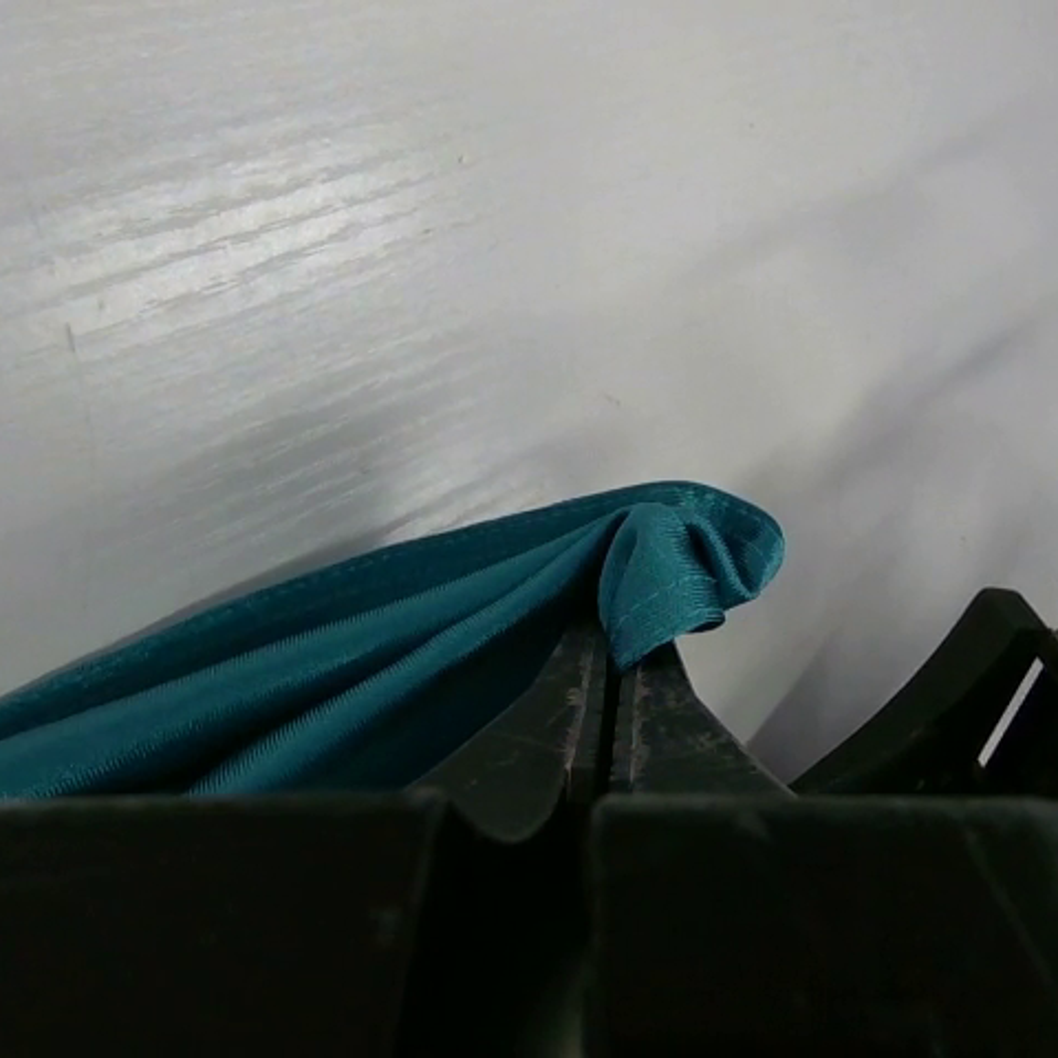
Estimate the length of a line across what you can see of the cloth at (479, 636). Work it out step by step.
Physical size ≈ 13.2 cm
Edge pixels: (13, 797), (780, 534)
Apparent size = sqrt((780 - 13)^2 + (797 - 534)^2) = 811 px
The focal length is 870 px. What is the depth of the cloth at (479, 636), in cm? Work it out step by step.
Distance from the camera = focal length * physical size / apparent size = 870 * 13.2 / 811 = 14.2 cm
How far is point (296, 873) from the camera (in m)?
0.032
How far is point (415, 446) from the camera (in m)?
0.173
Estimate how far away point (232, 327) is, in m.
0.147
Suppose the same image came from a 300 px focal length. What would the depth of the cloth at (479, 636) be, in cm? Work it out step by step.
Distance from the camera = focal length * physical size / apparent size = 300 * 13.2 / 811 = 4.9 cm
